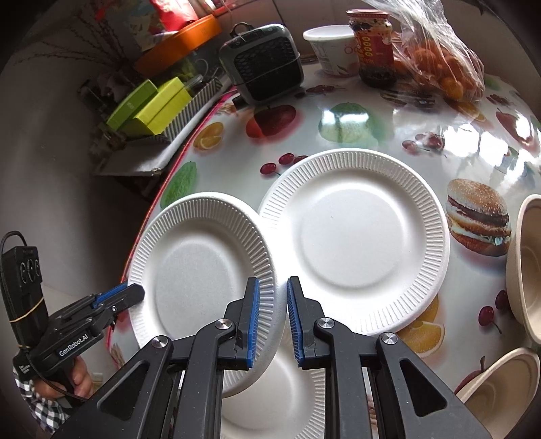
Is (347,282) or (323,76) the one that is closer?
(347,282)

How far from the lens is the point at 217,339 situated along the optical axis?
7.0cm

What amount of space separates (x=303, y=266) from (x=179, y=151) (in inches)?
16.35

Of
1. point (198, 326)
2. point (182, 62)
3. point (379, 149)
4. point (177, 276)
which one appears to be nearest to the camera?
point (198, 326)

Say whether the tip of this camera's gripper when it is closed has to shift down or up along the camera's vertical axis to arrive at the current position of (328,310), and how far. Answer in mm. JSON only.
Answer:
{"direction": "down", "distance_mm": 28}

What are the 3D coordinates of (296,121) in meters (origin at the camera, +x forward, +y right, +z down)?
(0.266, 0.038, -0.153)

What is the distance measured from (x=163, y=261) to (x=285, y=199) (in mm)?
133

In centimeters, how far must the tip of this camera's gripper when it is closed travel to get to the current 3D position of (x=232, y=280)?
3.5

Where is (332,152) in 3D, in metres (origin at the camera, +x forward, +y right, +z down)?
(0.192, 0.063, -0.077)

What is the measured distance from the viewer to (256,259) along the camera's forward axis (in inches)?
5.43

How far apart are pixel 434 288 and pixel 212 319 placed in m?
0.174

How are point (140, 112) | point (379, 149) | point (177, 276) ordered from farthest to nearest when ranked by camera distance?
1. point (140, 112)
2. point (379, 149)
3. point (177, 276)

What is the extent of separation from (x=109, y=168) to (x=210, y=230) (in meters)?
0.770

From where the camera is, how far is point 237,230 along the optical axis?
15.2 cm

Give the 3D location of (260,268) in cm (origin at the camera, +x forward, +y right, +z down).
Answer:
(13.4, -0.6, 2.5)

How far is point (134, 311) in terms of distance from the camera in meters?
0.167

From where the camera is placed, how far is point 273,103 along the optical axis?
309 millimetres

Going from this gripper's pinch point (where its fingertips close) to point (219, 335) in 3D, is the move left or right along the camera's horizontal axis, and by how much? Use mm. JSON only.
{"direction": "left", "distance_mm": 20}

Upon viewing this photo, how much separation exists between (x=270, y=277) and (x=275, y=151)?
0.182 metres

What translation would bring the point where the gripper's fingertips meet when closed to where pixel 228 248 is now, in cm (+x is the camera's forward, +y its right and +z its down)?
(2.9, -3.3, -2.2)

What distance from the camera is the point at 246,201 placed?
0.238 meters

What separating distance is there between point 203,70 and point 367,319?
66.6 centimetres

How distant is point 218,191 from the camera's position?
0.263 m

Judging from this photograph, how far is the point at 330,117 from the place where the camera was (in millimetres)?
245

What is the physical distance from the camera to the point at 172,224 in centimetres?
18.3

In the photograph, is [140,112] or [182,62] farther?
[182,62]

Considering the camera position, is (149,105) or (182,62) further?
(182,62)
